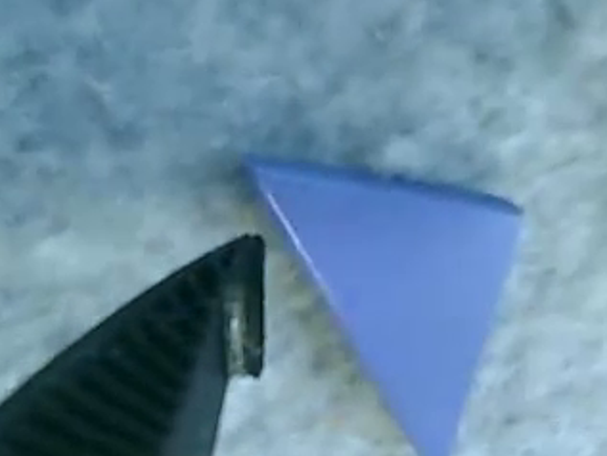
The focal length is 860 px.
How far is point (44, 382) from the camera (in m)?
0.09
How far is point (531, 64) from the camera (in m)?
0.15
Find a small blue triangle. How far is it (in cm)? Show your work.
Location: (404, 282)
Endpoints: (336, 319), (519, 211)
Size in pixels = √((519 − 336)² + (319 − 211)²) = 212 px
Actual size ≈ 3.4 cm
Depth = focal length × actual size / size in pixels = 860 × 3.4 / 212 = 13.8 cm
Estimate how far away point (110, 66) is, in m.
0.12
